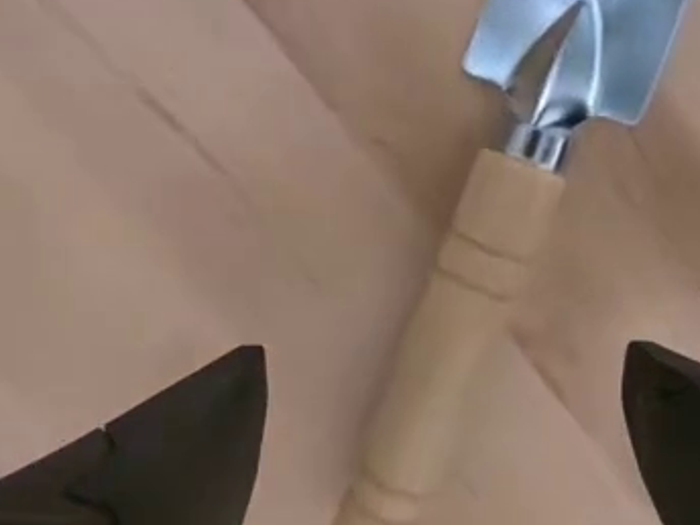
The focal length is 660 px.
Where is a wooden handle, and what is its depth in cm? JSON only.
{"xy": [509, 194], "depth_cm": 11.6}
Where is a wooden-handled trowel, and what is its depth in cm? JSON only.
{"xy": [582, 11], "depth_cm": 11.4}
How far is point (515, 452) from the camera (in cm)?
14.3
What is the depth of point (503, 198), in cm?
11.6
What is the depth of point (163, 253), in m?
0.137
